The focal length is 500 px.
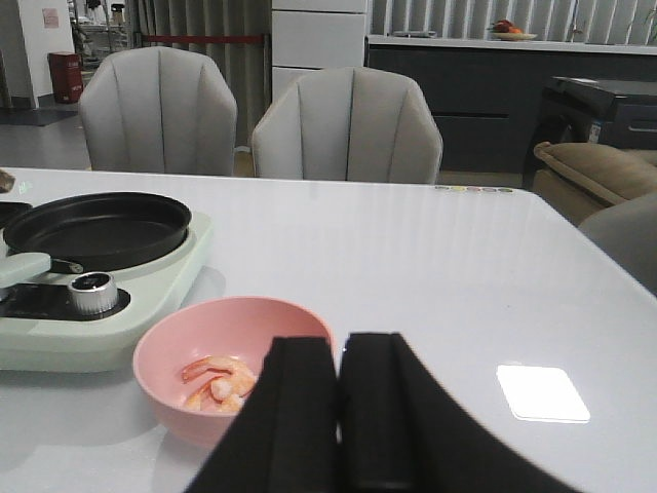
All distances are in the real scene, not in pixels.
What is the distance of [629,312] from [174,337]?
45.1cm

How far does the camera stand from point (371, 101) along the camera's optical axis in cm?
133.8

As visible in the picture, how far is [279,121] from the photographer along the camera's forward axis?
51.34 inches

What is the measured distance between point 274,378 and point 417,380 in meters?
0.026

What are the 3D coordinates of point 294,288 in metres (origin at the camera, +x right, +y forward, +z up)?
(-0.034, 0.543, -0.057)

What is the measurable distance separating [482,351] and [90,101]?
1.547 m

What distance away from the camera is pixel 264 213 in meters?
0.750

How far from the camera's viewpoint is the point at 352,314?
498 millimetres

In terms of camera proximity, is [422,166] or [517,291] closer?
[517,291]

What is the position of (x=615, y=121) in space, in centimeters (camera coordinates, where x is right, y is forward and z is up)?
(94.6, 166.7, 36.9)

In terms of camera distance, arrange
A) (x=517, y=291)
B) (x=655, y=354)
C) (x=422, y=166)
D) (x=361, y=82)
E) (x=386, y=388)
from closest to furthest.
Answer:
1. (x=386, y=388)
2. (x=655, y=354)
3. (x=517, y=291)
4. (x=422, y=166)
5. (x=361, y=82)

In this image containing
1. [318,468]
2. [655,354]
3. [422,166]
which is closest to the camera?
[318,468]

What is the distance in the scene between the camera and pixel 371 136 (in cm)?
134.1

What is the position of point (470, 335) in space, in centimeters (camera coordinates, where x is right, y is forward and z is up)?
(13.5, 47.4, -9.4)

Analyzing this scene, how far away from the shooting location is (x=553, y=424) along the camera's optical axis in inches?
14.64

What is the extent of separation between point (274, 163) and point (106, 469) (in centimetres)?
103.5

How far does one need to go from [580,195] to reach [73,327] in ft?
4.611

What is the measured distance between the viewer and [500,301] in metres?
0.535

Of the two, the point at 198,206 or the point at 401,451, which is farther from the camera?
the point at 198,206

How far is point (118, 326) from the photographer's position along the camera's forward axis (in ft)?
1.189

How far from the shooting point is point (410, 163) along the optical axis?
1.278 meters

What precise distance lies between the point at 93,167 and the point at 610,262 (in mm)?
1543

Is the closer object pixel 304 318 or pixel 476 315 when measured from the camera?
pixel 304 318
